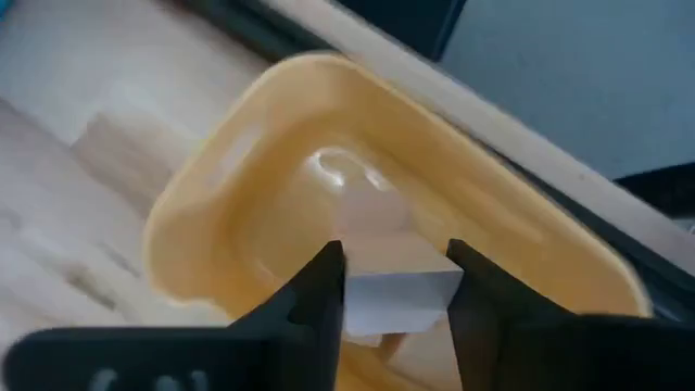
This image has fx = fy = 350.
Q: Of point (x=617, y=270) and point (x=310, y=270), which lies nearer to the camera?
A: Point (x=310, y=270), I think.
Q: what is the distance from camera to point (x=187, y=259) minus the distance to point (x=323, y=293)
A: Just about 0.074 metres.
Q: Who's closer to the camera, point (x=52, y=26) or the pale tan block located at (x=395, y=285)?
A: Looks like the pale tan block located at (x=395, y=285).
Q: What's the depth to point (x=78, y=117)?
A: 0.206 metres.
Q: How far back from the lens is point (x=510, y=332)?
A: That's 0.063 metres.
